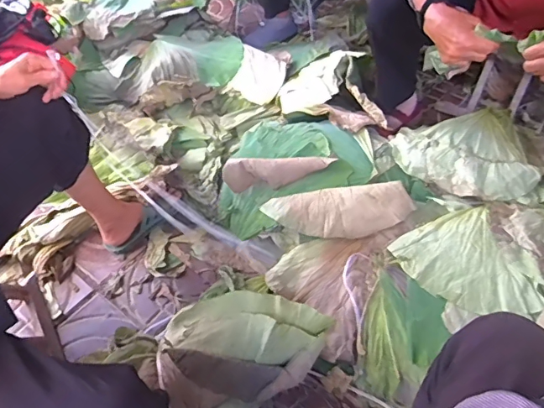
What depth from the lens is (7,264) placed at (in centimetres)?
106.6

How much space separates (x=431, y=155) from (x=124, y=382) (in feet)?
2.77

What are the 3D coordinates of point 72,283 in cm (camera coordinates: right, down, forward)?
(-45.7, 18.2, 107.3)

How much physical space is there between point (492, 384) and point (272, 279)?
0.57 metres

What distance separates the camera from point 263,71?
1.43 meters

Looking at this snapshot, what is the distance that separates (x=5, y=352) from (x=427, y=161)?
0.90m

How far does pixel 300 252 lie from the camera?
3.309 feet

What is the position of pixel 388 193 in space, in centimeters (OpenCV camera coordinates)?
(25.7, -2.3, 103.5)

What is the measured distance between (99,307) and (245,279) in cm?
32.8

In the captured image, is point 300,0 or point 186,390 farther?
point 300,0

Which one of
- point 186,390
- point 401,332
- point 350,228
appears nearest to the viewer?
point 186,390

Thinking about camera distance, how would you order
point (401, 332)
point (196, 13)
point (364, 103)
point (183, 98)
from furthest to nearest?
point (196, 13) > point (183, 98) > point (364, 103) > point (401, 332)

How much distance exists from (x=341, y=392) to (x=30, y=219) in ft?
2.80

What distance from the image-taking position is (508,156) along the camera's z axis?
3.509 feet

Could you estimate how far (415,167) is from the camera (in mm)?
1092

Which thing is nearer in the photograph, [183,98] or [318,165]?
[318,165]

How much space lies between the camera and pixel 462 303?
2.929 ft

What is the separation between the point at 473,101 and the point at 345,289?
2.619 feet

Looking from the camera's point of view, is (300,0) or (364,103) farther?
(300,0)

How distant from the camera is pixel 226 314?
81.9 centimetres

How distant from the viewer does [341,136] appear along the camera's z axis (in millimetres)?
1160

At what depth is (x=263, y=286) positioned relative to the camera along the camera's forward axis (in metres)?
1.01

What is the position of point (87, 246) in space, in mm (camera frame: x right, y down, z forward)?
(-446, 103, 1136)
